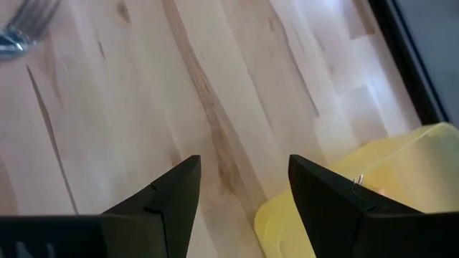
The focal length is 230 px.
How far are you from the slim dark grey metal fork at (21, 34)? Measure from the fingertips. Reply in plain English. Answer: Around 0.215 metres, I'd say.
